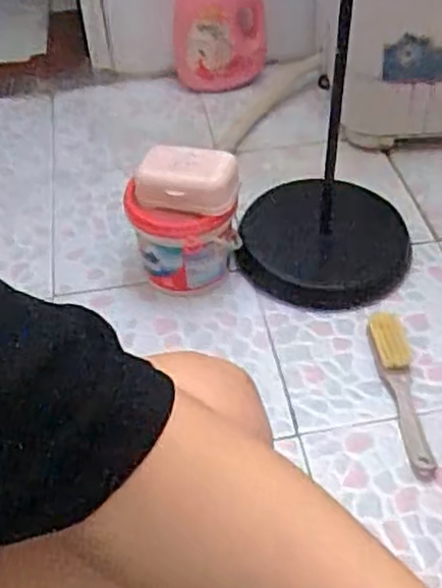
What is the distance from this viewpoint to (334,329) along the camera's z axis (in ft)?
3.358

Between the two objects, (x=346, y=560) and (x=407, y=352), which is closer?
(x=346, y=560)

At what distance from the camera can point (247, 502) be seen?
0.307 meters

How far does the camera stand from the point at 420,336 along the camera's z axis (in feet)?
3.340

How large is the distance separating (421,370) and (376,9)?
542 millimetres

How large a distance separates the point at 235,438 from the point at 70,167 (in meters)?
1.015

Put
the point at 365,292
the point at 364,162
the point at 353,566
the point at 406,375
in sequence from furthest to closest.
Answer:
1. the point at 364,162
2. the point at 365,292
3. the point at 406,375
4. the point at 353,566

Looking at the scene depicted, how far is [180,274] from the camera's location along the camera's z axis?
102.4 cm

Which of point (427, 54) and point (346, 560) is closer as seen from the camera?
point (346, 560)

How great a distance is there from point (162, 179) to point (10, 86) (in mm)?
586

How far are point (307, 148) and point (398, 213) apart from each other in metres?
0.235

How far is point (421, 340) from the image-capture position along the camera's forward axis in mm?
1012

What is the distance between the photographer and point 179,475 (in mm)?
315

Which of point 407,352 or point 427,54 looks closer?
point 407,352

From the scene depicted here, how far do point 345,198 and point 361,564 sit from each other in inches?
36.14

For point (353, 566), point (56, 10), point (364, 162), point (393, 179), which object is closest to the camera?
point (353, 566)

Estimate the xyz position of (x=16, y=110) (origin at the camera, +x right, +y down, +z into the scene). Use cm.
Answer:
(-37.2, -33.5, 133.2)

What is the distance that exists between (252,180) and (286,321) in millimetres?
380

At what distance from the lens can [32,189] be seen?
125.9 centimetres

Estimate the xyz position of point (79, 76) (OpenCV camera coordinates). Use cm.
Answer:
(-27.3, -42.1, 140.6)

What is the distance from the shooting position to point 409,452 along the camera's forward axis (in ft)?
2.884

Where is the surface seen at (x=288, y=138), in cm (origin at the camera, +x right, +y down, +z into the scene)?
(12.1, -27.8, 130.1)

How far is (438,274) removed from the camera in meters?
1.094
